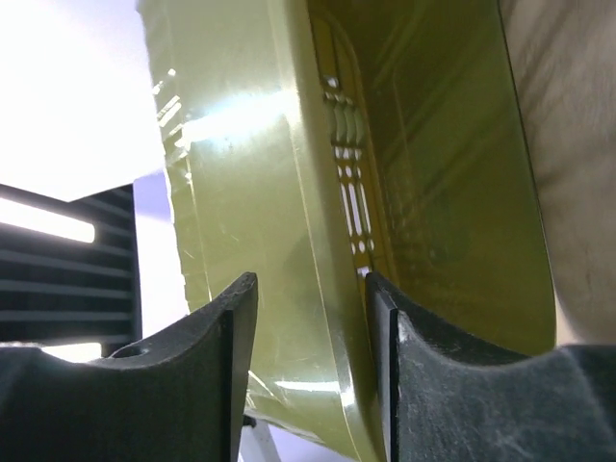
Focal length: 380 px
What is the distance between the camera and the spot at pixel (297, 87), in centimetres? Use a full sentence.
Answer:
The spot at pixel (297, 87) lies at roughly 13.6 centimetres from the camera.
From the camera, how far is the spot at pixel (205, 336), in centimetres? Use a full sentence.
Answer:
In camera coordinates, the spot at pixel (205, 336) has a depth of 8.2 centimetres.
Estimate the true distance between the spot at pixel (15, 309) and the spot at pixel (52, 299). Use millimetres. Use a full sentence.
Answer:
The distance separating the spot at pixel (15, 309) and the spot at pixel (52, 299) is roughly 244 millimetres.
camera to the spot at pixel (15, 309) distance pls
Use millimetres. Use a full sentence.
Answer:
The spot at pixel (15, 309) lies at roughly 2284 millimetres from the camera.
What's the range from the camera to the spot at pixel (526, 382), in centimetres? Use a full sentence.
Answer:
The camera is separated from the spot at pixel (526, 382) by 4.0 centimetres.
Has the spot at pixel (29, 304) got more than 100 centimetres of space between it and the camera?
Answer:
yes
